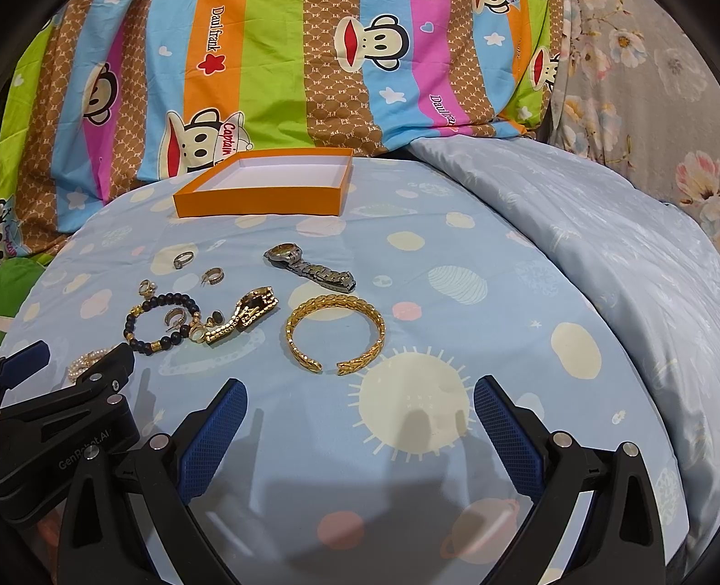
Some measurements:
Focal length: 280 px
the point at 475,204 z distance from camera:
35 centimetres.
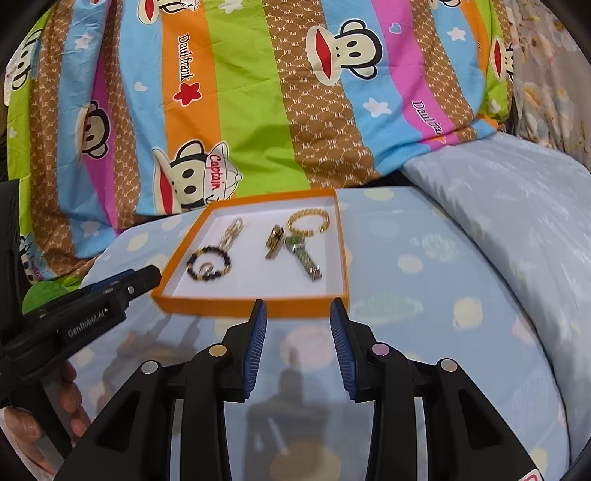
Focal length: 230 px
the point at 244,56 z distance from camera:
42 centimetres.
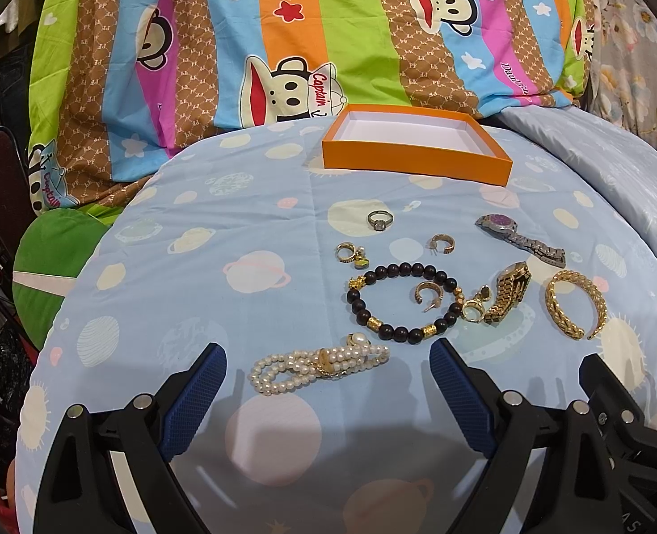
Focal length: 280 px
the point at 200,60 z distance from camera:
45 centimetres.
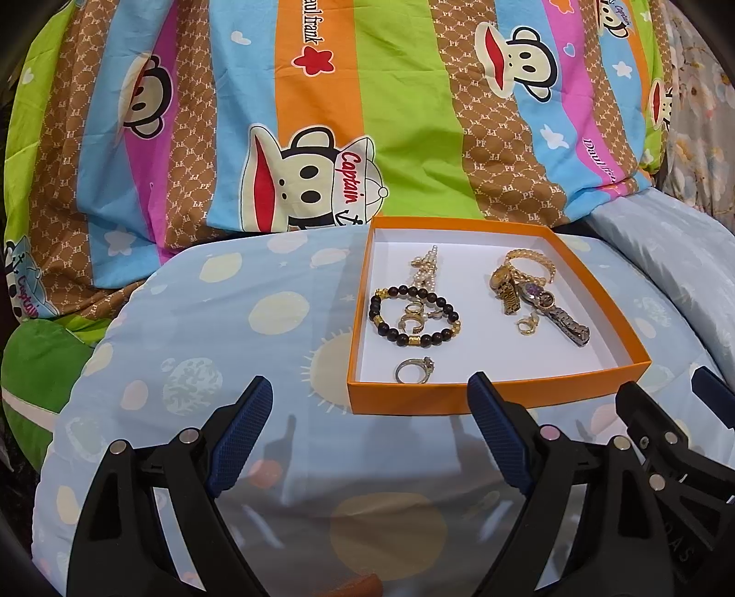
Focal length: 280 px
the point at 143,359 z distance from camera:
18 centimetres.
